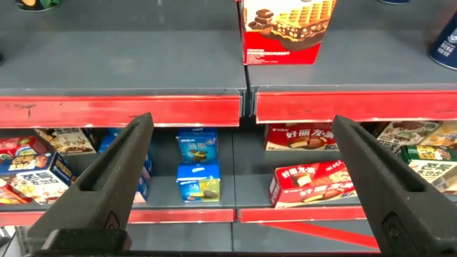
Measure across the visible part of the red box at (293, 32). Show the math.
Actual size ~ 10.1 cm
Opposite edges: (242, 32), (325, 32)
Size in pixels = 325 - 242 = 83 px
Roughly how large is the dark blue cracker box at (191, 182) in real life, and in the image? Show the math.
Actual size ~ 10.2 cm
Opposite edges: (176, 182), (219, 182)
Size in pixels = 219 - 176 = 43 px
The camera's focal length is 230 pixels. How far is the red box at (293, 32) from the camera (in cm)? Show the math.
Depth = focal length * actual size / size in pixels = 230 * 10.1 / 83 = 28.0 cm
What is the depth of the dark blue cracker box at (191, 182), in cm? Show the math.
Depth = focal length * actual size / size in pixels = 230 * 10.2 / 43 = 54.6 cm
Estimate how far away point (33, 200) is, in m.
0.62
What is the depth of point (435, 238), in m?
0.06
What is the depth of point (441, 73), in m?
0.31
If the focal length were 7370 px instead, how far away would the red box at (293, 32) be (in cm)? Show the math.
Depth = focal length * actual size / size in pixels = 7370 * 10.1 / 83 = 896.8 cm
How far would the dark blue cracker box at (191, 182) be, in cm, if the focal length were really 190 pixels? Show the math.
Depth = focal length * actual size / size in pixels = 190 * 10.2 / 43 = 45.1 cm
